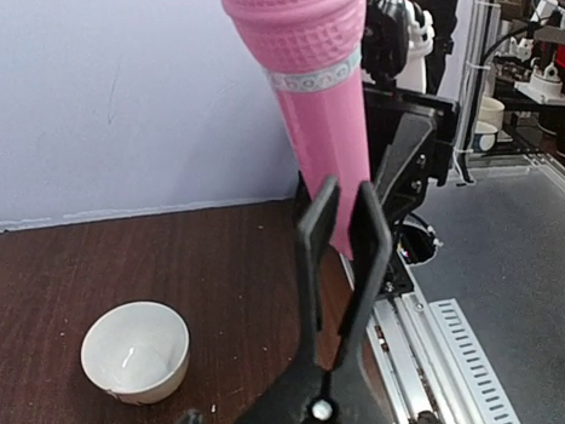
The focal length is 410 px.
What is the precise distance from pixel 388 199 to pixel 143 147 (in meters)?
0.57

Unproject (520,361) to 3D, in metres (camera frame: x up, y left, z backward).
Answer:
(-0.175, -0.279, -0.399)

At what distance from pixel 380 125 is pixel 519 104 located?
1099 mm

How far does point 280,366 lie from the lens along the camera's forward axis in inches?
16.86

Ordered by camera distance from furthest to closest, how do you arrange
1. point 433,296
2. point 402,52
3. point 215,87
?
point 215,87
point 433,296
point 402,52

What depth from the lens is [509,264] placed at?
533 mm

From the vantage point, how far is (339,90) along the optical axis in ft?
0.44

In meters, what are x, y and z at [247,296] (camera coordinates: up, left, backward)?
(-0.108, 0.046, -0.517)

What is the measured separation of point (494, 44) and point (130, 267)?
2.279 feet

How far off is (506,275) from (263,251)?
35.5 centimetres

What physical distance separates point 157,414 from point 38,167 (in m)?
0.52

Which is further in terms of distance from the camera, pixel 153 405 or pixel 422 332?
pixel 422 332

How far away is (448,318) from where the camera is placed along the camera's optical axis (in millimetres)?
465

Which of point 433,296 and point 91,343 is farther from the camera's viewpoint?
point 433,296

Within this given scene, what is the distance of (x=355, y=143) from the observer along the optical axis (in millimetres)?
161

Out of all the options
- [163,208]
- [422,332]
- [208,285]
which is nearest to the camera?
[422,332]

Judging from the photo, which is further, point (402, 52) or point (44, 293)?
point (44, 293)

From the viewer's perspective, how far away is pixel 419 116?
0.713 ft

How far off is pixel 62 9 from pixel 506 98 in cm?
117.8

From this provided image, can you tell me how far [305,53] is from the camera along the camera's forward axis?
116 mm

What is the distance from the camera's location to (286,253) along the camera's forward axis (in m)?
0.58

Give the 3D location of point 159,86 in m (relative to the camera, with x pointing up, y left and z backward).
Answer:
(0.204, 0.202, -0.624)

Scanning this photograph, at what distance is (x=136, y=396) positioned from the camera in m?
0.34
